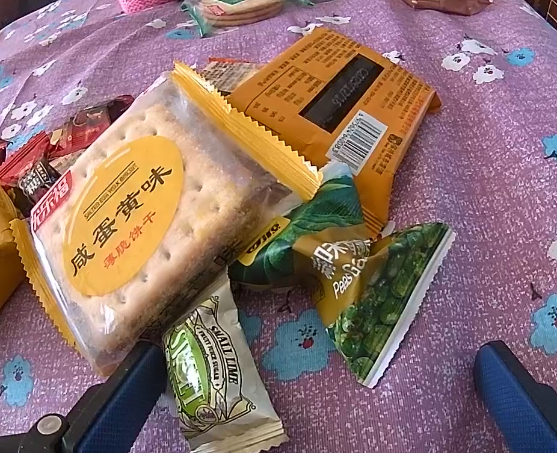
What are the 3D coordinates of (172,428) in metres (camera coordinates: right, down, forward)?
(-0.035, 0.063, 0.101)

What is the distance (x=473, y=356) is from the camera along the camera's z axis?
0.099 meters

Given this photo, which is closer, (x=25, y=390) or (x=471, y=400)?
(x=471, y=400)

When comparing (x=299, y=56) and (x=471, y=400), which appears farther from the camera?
(x=299, y=56)

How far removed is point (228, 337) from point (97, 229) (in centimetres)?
5.1

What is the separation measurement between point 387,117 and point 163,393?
13.7 cm

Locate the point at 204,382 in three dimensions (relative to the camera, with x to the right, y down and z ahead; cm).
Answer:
(-2.0, 4.0, 8.9)

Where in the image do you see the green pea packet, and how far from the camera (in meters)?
(369, 287), 0.097 meters

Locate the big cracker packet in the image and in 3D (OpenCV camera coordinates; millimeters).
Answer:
[140,233], at (-39, 2, 101)

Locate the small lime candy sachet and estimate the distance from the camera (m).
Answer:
(212,378), 0.089 m

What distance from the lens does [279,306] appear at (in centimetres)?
12.5

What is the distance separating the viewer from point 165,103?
11.8cm

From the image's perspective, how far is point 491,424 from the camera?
3.30 inches

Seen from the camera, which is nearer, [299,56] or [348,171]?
[348,171]

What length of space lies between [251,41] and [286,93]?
0.429 feet

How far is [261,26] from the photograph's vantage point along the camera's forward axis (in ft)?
0.852

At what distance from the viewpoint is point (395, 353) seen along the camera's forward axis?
0.332ft

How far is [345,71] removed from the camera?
0.158 meters

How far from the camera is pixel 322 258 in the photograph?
95mm

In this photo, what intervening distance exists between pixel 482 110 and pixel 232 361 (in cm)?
17.6
